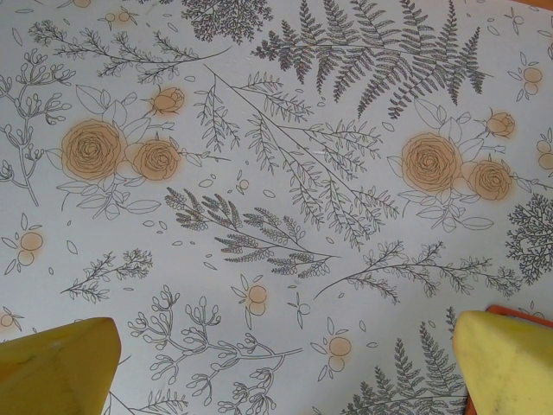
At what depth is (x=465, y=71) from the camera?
0.229m

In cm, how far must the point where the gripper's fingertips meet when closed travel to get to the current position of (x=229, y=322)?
11.5

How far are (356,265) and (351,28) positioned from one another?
160 mm

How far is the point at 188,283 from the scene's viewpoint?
0.201 meters

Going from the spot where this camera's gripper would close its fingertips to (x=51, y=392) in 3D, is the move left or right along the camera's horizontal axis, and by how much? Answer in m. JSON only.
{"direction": "left", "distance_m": 0.049}

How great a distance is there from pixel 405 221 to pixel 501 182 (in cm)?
7.1

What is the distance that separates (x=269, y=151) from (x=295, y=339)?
11.6 centimetres

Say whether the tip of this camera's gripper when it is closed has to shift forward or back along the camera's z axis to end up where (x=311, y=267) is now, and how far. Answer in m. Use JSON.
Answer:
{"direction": "forward", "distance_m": 0.112}

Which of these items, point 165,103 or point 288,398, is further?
point 165,103

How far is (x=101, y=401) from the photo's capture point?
0.087 meters

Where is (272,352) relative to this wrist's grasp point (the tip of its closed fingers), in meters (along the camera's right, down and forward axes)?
(-0.006, 0.051, 0.104)

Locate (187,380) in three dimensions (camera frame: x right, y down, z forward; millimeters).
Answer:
(-54, 100, 194)

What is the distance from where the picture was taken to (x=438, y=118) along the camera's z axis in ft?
0.732

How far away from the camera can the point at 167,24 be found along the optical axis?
22.4cm

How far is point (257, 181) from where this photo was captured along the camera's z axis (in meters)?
0.212

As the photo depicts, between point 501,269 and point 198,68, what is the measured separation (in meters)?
0.234

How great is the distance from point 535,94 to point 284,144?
6.96 inches

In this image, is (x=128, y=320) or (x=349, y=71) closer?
(x=128, y=320)

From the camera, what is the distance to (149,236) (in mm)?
204

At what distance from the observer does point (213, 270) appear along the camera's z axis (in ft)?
0.666

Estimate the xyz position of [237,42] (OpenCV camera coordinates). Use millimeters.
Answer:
(-28, -111, 224)

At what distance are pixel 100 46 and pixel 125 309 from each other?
0.558 feet

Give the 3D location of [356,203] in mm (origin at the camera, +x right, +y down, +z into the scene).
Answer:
(49, -3, 213)

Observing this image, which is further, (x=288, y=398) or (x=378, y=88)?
(x=378, y=88)

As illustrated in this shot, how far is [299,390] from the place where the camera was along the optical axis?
0.642 feet
